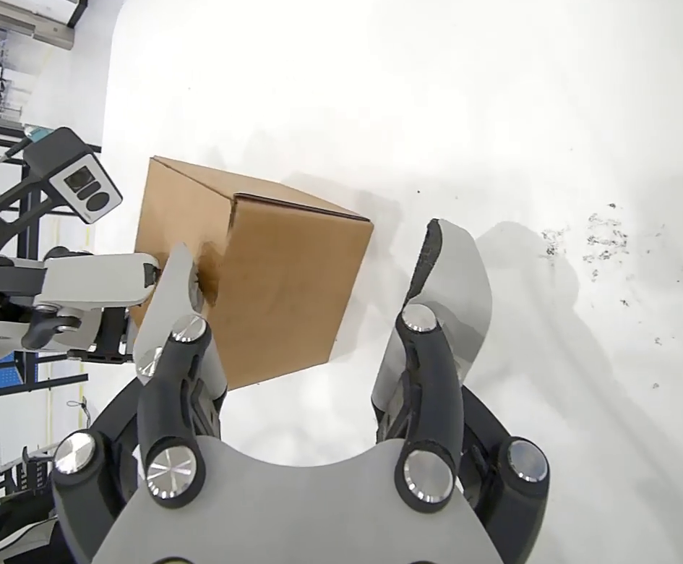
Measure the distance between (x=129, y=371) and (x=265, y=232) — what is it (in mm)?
343

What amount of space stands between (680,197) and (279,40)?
8.81 inches

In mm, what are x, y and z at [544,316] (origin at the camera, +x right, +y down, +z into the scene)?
(70, 12, 124)

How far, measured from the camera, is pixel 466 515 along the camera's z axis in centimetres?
5.8

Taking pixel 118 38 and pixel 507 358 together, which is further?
pixel 118 38

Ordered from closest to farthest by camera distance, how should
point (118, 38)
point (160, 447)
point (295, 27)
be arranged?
point (160, 447) < point (295, 27) < point (118, 38)

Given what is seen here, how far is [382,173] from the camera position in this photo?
6.43 inches

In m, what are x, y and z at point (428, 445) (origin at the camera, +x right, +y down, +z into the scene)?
(0.015, 0.029, 0.065)

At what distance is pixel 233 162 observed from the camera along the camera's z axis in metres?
0.245

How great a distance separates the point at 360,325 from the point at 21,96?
195.99 inches

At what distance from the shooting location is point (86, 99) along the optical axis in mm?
2536

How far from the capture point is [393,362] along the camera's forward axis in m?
0.086

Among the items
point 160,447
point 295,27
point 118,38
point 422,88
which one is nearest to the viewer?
point 160,447

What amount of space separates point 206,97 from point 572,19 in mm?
260

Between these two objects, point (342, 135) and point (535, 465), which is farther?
point (342, 135)

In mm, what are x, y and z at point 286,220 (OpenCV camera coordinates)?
(-22, -23, 133)

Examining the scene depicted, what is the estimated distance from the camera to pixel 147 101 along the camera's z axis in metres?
0.351

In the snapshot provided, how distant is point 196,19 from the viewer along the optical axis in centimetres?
27.9

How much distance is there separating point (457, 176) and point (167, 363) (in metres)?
0.122

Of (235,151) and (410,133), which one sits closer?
(410,133)

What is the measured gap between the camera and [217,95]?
0.257m

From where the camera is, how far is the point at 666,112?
0.097 meters

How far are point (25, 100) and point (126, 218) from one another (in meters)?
4.639
